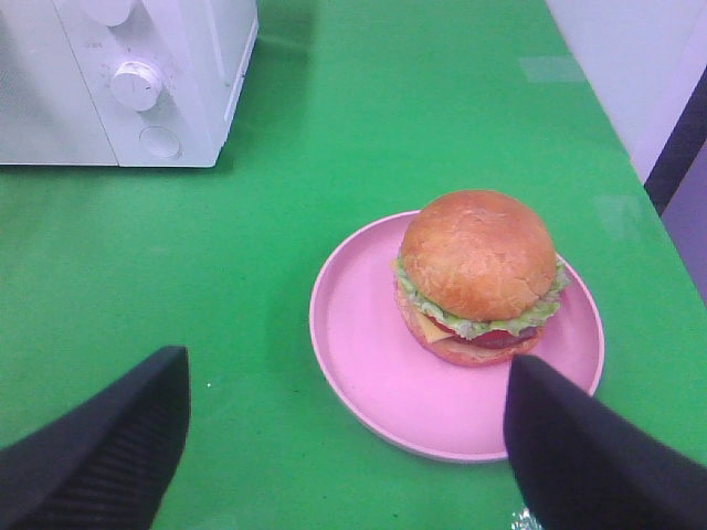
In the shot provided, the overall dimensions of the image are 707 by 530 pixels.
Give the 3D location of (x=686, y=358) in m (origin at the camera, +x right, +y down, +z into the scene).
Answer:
(0.237, 0.081, 0.397)

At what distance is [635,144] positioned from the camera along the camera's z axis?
22.05 inches

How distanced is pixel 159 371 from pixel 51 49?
0.437 metres

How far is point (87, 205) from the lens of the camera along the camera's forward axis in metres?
0.511

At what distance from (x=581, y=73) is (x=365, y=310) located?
1.398ft

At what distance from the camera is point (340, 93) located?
629 millimetres

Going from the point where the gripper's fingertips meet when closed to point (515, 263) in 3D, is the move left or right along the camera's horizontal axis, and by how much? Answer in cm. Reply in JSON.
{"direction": "right", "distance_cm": 9.4}

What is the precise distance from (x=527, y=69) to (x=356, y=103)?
211 millimetres

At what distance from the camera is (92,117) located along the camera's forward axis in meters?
0.487

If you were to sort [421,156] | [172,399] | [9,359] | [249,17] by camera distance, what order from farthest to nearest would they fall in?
[249,17], [421,156], [9,359], [172,399]

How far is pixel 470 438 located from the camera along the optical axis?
34.5cm

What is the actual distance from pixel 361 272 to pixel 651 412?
0.219 meters

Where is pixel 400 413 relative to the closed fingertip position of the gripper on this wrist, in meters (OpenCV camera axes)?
(0.030, 0.078, 0.238)

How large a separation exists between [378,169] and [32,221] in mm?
318

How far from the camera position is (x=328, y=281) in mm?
404

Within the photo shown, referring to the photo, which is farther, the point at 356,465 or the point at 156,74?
the point at 156,74

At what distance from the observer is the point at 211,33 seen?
50.0cm

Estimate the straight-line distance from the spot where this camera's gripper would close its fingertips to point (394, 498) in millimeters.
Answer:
245

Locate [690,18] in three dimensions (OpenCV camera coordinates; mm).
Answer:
(285, -192, 471)

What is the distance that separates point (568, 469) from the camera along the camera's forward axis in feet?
0.324

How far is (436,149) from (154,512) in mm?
498

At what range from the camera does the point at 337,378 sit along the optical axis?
14.63 inches

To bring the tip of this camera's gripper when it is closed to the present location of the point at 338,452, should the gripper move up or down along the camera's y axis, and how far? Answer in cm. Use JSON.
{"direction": "down", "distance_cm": 10.0}

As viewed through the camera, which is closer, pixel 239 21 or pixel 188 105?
pixel 188 105

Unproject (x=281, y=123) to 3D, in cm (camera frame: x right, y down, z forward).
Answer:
(-7.8, -13.1, 59.2)

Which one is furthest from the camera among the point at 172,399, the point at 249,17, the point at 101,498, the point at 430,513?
the point at 249,17
